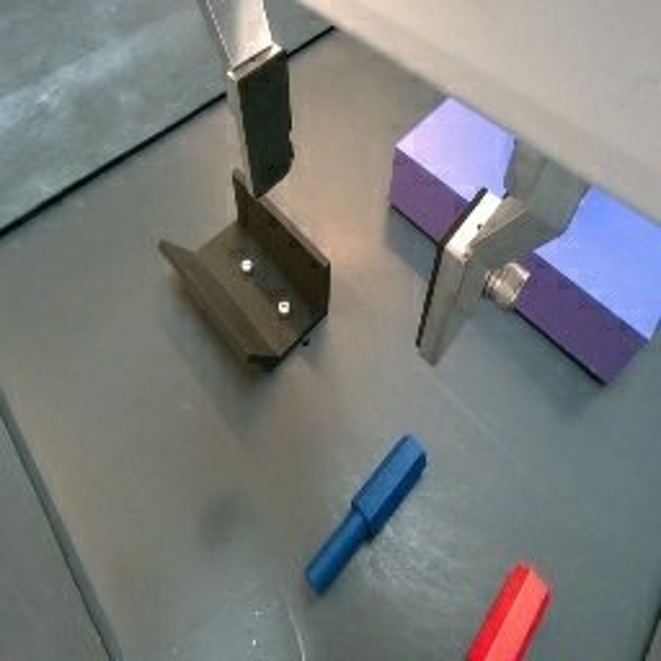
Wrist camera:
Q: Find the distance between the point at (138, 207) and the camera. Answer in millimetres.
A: About 408 millimetres from the camera.
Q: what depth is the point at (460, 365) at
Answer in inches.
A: I'd estimate 13.1 inches.
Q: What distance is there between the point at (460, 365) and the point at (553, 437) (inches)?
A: Roughly 3.1 inches in a straight line.
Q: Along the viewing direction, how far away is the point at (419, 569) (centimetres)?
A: I'd say 26.3 centimetres.
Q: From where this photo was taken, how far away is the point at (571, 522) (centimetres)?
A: Close to 27.7 centimetres.
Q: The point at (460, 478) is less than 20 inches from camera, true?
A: Yep
